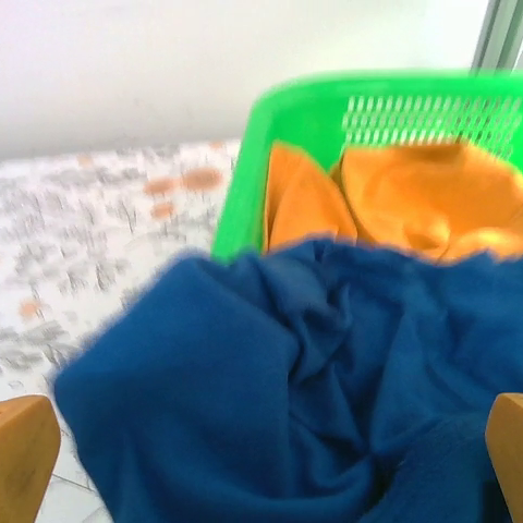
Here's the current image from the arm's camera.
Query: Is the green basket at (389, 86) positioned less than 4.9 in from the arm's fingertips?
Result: no
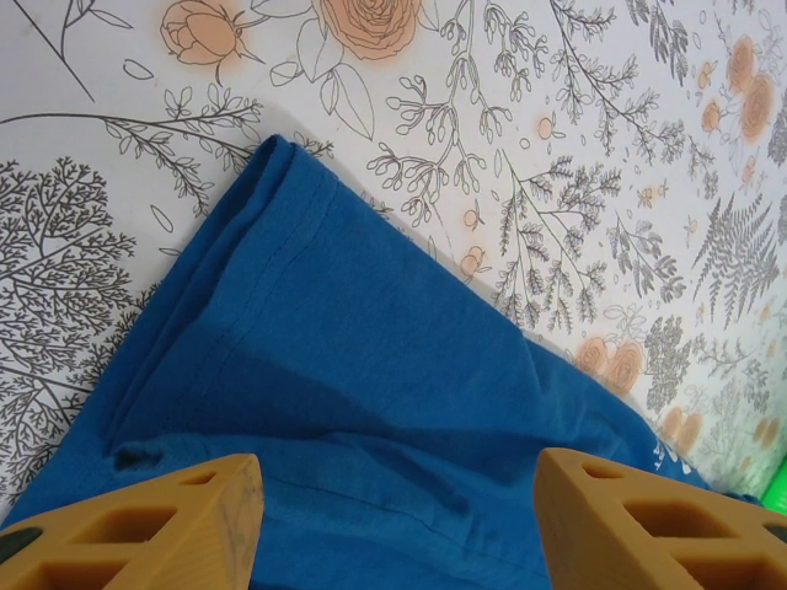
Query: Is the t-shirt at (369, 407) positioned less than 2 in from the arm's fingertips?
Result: no
